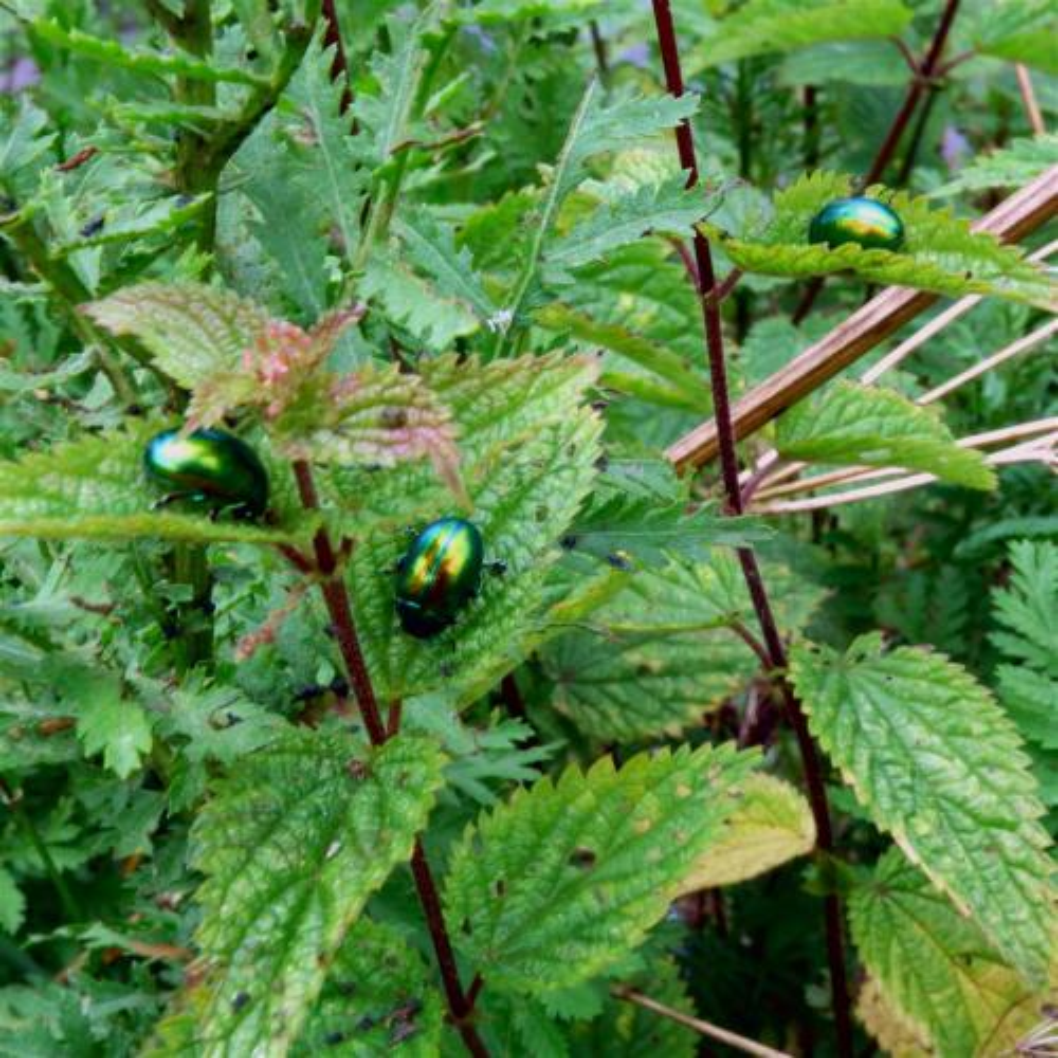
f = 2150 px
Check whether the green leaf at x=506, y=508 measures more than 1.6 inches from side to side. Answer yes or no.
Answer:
no
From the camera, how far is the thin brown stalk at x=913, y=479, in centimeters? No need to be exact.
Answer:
The camera is 24 centimeters from the thin brown stalk at x=913, y=479.
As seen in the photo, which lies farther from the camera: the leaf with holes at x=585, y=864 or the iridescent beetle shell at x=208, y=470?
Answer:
The leaf with holes is farther.
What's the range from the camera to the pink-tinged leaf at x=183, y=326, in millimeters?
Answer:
About 150 millimeters from the camera.
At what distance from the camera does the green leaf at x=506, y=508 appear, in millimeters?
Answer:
The green leaf at x=506, y=508 sits about 171 millimeters away.
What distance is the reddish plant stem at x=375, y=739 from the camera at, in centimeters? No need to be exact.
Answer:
That's 17 centimeters.
